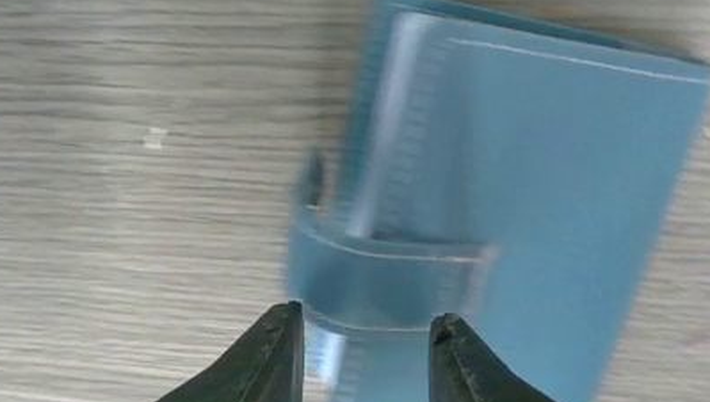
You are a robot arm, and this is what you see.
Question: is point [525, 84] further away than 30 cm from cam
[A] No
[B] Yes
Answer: [A]

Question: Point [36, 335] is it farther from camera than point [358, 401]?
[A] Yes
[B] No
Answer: [A]

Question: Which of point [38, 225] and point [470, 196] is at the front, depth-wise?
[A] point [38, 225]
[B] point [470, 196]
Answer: [B]

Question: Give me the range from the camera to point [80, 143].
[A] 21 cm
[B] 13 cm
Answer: [A]

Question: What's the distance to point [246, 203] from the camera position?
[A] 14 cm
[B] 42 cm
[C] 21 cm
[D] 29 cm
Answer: [C]

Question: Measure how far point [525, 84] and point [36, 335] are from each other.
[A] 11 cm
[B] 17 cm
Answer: [B]

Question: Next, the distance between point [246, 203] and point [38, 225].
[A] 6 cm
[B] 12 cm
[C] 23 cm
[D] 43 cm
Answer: [A]

